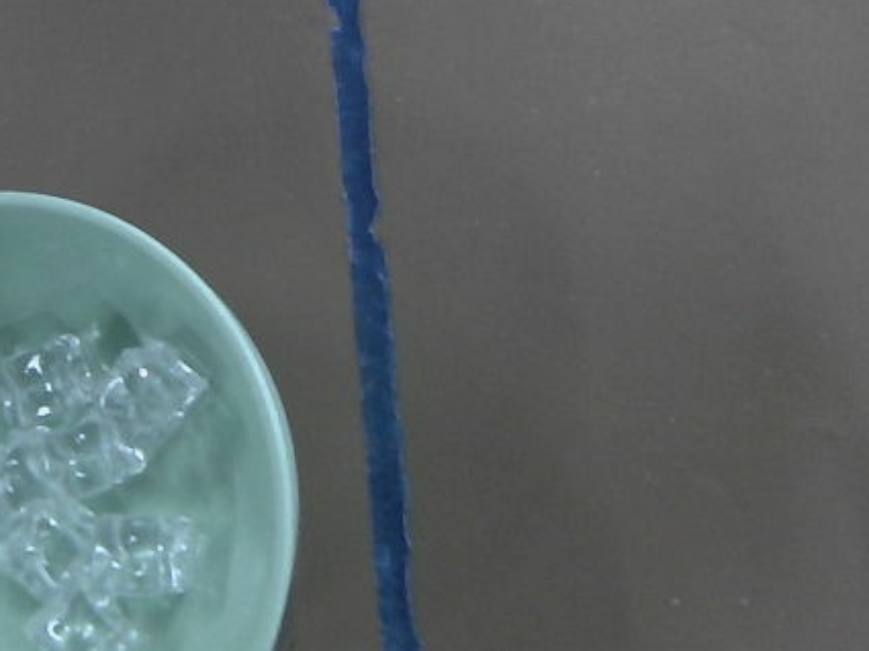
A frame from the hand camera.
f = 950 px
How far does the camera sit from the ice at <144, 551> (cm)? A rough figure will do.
24
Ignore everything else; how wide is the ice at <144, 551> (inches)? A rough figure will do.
1
